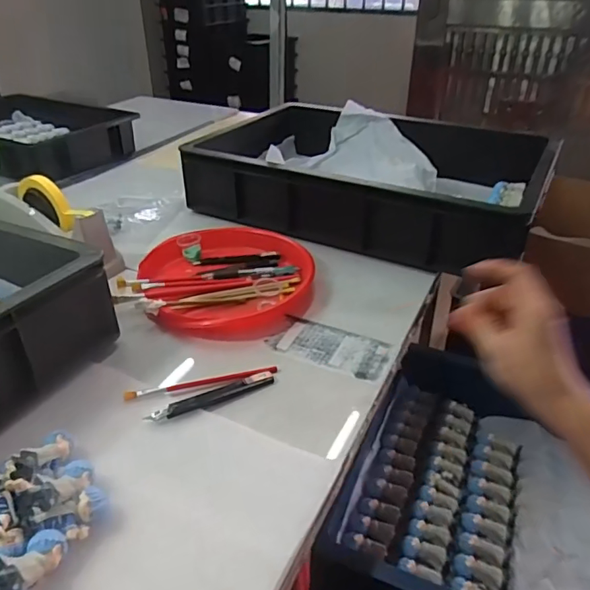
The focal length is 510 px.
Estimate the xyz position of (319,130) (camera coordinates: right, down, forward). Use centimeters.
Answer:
(5.6, -38.5, 118.4)

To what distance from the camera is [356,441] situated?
0.505 metres

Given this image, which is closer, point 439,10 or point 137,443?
point 137,443

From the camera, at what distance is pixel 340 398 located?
543 mm

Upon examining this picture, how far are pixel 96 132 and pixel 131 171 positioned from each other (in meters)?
0.112

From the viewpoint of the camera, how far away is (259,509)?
0.422 metres

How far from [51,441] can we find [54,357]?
0.412 feet

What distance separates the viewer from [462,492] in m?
0.706

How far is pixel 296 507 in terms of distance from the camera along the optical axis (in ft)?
1.374

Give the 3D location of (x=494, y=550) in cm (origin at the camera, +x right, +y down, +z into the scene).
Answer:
(24.4, 31.3, 61.9)

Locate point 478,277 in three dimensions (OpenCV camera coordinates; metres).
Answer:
(0.159, -0.015, 0.439)

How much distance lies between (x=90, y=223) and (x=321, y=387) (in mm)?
409

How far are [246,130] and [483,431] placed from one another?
0.719m

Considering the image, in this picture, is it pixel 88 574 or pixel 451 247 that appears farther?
pixel 451 247

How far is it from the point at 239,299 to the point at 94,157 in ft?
2.283

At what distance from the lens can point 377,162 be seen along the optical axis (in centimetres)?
100.6

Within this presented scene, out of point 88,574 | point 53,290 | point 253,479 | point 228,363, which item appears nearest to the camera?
point 88,574

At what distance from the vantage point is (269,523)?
41.0cm

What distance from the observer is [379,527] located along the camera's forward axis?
2.133 ft

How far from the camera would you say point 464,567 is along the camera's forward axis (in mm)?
612

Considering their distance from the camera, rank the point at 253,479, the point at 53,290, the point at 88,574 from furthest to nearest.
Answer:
the point at 53,290 → the point at 253,479 → the point at 88,574

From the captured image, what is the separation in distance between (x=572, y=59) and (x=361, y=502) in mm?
2442

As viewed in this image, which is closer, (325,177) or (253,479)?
(253,479)
